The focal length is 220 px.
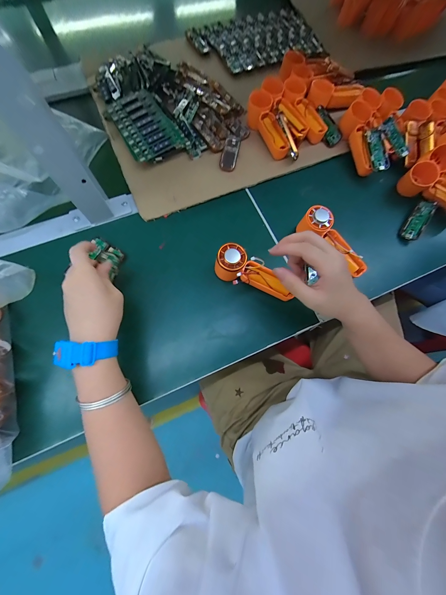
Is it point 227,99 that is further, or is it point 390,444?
point 227,99

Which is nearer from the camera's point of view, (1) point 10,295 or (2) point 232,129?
(1) point 10,295

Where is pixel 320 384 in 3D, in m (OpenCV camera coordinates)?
(0.151, 0.135, 0.347)

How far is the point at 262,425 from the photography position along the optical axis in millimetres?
275

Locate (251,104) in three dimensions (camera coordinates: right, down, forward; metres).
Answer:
(0.053, -0.361, 0.416)

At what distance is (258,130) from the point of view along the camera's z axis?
0.438 m

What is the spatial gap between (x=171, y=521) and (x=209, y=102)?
2.117 ft

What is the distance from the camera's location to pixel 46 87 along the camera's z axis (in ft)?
1.549

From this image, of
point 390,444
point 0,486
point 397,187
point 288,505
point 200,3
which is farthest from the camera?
point 200,3

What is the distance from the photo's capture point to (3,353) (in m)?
0.303

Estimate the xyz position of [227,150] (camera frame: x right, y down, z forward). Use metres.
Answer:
(0.009, -0.285, 0.431)

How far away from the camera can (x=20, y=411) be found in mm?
300

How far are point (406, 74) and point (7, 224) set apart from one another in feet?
3.135

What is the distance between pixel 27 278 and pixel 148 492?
0.914ft

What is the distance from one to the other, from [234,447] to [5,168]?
0.590 m

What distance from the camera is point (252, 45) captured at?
1.685 ft

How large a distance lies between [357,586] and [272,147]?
0.517m

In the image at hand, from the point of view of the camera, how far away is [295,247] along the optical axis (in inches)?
10.11

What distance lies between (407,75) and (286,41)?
13.11 inches

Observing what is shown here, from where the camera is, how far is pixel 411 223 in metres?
0.397

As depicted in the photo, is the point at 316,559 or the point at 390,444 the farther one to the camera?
the point at 390,444

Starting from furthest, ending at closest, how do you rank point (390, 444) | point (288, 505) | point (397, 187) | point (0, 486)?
point (397, 187), point (0, 486), point (390, 444), point (288, 505)

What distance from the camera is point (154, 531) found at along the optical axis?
191 millimetres
